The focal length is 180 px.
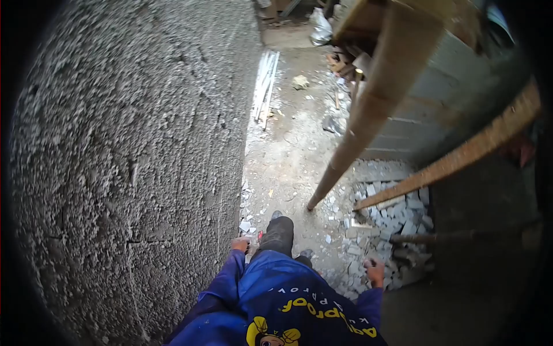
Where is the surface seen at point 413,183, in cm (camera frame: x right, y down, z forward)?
(55.5, 5.1, 58.1)

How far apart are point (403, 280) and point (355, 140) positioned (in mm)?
1854

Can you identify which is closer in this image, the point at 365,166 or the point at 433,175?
the point at 433,175

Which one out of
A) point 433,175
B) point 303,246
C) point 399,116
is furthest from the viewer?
point 303,246

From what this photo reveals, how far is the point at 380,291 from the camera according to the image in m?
0.423

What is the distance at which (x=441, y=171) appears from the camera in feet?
1.334

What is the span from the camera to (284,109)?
171.1 centimetres

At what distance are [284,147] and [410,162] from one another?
1.301 meters

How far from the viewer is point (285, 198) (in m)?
1.439

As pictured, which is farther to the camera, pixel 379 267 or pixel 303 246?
pixel 303 246

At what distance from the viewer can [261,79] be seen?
1.792 meters

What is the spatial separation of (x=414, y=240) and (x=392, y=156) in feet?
2.508

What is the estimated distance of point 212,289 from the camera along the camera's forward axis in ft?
1.164

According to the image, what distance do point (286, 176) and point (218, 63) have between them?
3.362 feet

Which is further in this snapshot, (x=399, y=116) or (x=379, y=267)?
(x=399, y=116)

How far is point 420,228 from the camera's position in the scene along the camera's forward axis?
1375mm

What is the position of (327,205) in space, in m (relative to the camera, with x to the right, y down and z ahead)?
(0.392, 0.280, 1.403)

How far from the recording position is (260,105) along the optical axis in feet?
5.438

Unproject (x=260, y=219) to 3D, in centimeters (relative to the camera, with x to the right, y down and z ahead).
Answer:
(-15.8, 38.5, 139.0)

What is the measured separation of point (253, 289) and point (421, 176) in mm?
688

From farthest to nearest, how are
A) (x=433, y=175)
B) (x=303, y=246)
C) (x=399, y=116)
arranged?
(x=303, y=246), (x=399, y=116), (x=433, y=175)

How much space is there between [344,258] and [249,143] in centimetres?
131.7

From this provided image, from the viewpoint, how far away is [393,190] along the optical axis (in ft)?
2.445
